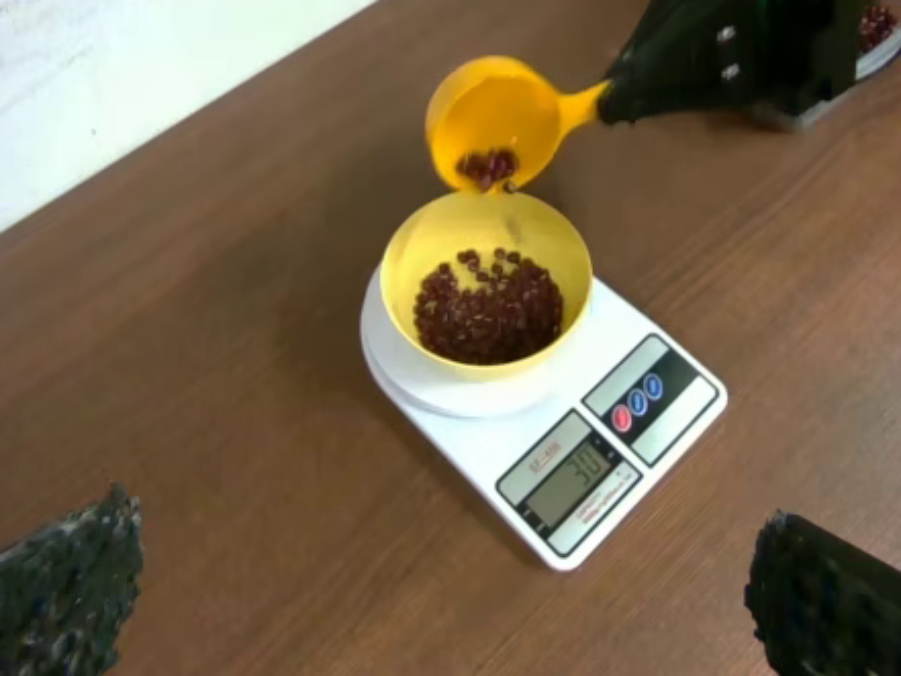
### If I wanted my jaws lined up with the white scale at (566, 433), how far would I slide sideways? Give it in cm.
right by 6.4 centimeters

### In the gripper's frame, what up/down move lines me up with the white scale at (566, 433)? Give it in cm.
down by 16.6 centimeters

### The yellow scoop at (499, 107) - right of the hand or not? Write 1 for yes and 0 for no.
1

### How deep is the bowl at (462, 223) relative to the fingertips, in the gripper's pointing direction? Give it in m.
around 0.330 meters

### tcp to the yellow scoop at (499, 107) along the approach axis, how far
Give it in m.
around 0.243 meters

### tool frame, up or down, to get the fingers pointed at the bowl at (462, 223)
down

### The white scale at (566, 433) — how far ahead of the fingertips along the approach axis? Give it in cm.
around 24.9 centimeters

